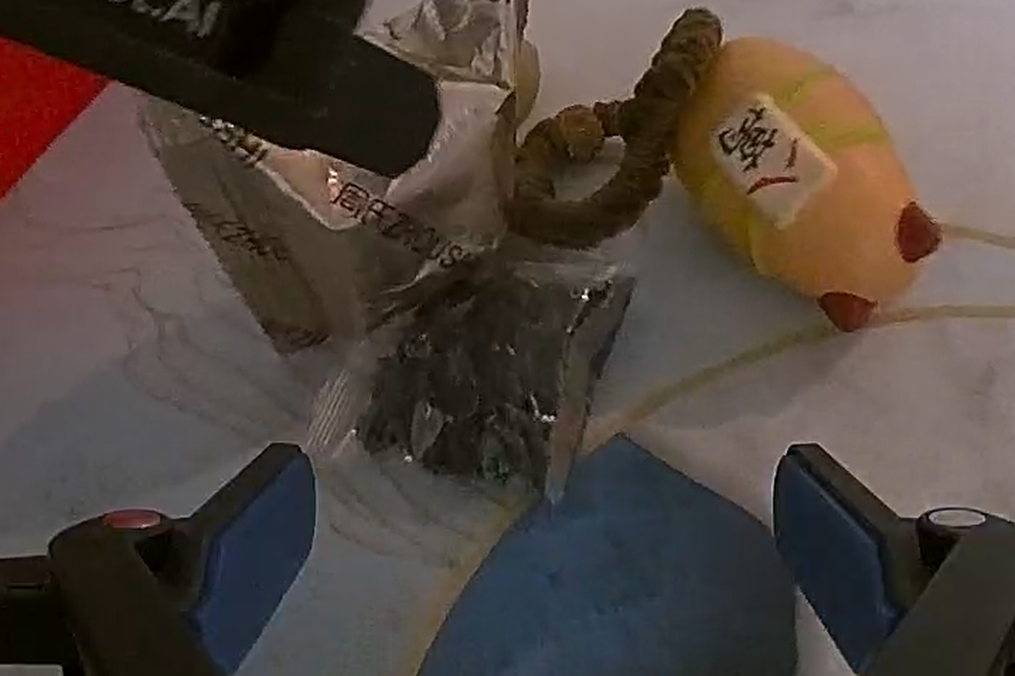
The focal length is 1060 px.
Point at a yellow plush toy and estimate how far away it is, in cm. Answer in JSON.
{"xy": [787, 159], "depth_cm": 22.6}
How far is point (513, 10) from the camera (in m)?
0.227
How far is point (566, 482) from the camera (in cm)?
22.9
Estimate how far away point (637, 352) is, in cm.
25.2
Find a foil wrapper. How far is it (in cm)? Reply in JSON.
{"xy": [324, 248], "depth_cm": 22.0}
